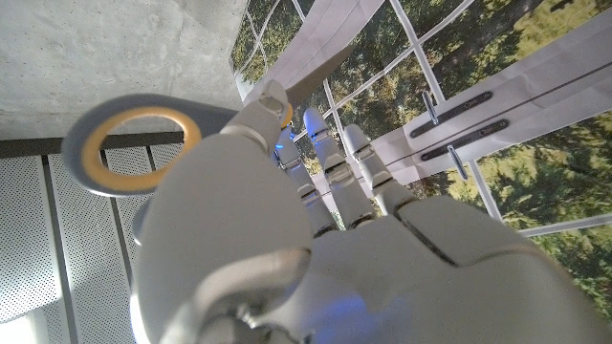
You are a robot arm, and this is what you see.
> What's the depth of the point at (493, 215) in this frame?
The depth is 33.2 centimeters.
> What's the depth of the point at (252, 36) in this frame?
The depth is 79.2 centimeters.
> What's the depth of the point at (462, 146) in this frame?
The depth is 35.6 centimeters.
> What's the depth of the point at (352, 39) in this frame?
The depth is 50.0 centimeters.
